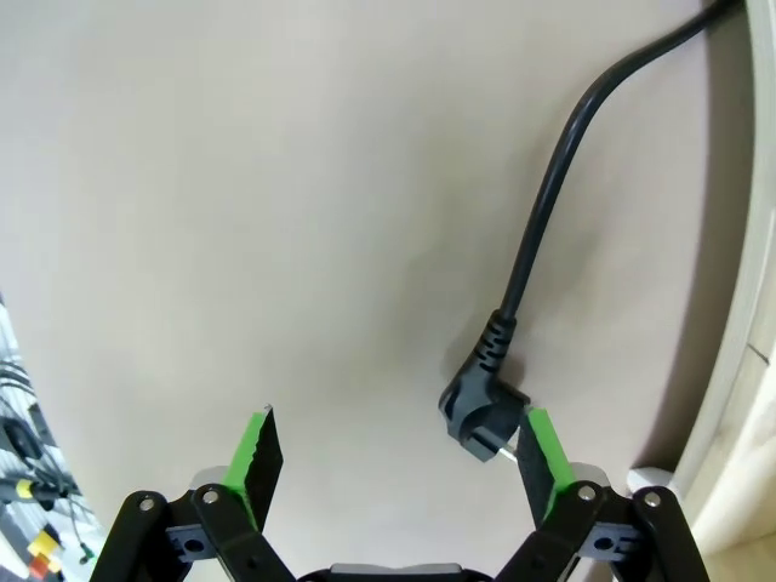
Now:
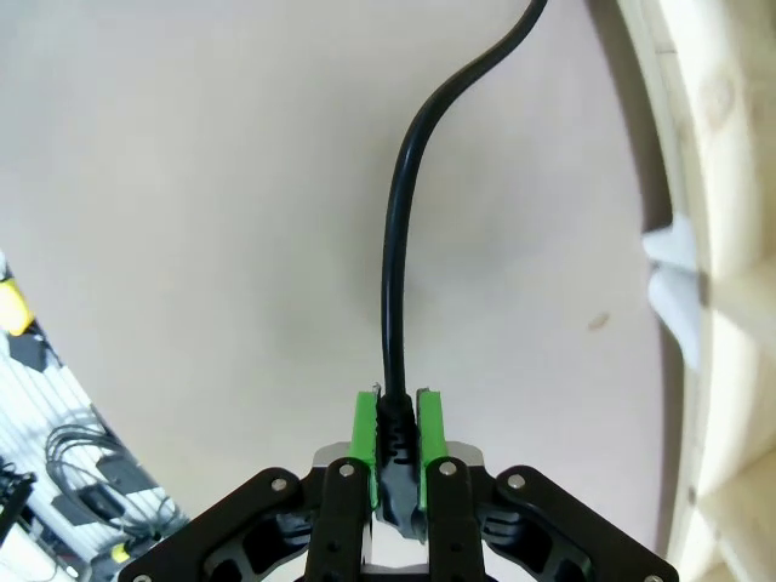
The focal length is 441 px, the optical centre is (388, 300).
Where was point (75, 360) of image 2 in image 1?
[27, 351]
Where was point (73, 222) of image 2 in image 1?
[56, 225]
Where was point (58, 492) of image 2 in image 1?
out of view
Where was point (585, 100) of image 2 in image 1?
[646, 329]
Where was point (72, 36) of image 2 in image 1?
[112, 12]
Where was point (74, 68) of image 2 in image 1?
[102, 53]
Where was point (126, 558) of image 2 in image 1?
[29, 497]
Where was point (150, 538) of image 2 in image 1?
[58, 493]
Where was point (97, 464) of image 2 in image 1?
[29, 409]
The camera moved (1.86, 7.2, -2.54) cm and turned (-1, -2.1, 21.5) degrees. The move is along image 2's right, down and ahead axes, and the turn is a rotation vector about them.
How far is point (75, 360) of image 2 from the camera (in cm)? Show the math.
In image 1: (27, 351)
Lens distortion: too large to triangulate
Depth: about 25.8 cm
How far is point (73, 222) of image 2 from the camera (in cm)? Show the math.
In image 1: (56, 225)
Lens distortion: too large to triangulate
Depth: about 22.1 cm
